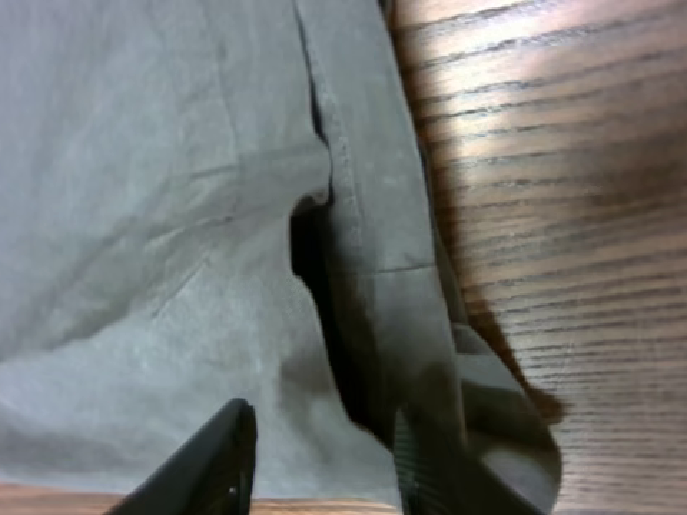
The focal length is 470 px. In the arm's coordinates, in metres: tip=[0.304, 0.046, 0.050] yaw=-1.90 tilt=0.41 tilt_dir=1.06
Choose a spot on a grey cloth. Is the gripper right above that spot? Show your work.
Grey cloth: at (109, 136)
Going straight down, the gripper lands at: (394, 314)
Offset right in the image ≈ -0.109 m
Offset up in the image ≈ 0.047 m
Image right, in the arm's axes = (cos(yaw), sin(yaw)) = (cos(-1.90), sin(-1.90)) = (-0.323, -0.946)
Image up, in the arm's axes = (-sin(yaw), cos(yaw)) = (0.946, -0.323)
Move = offset right × image right + offset up × image up = -0.109 × (-0.323, -0.946) + 0.047 × (0.946, -0.323) = (0.080, 0.088) m
Target = tip + move = (0.304, 0.046) + (0.080, 0.088) = (0.384, 0.134) m
Distance to move = √(0.080² + 0.088²) = 0.119 m
Lined up (within 0.02 m)? 0.119 ≥ 0.02, so no
